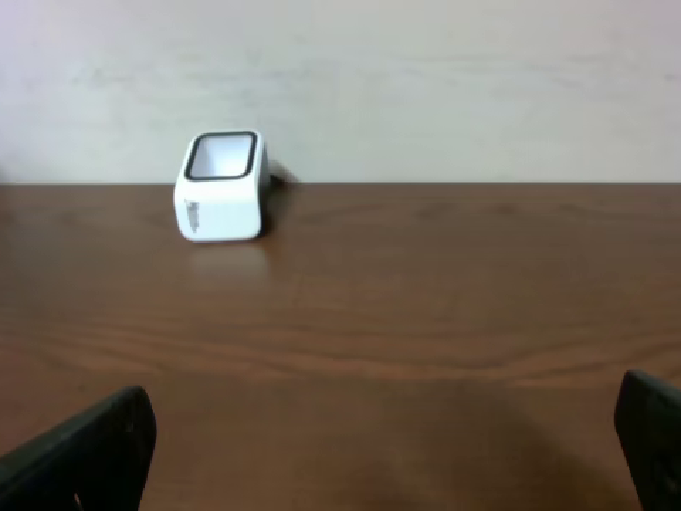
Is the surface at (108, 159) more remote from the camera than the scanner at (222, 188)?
yes
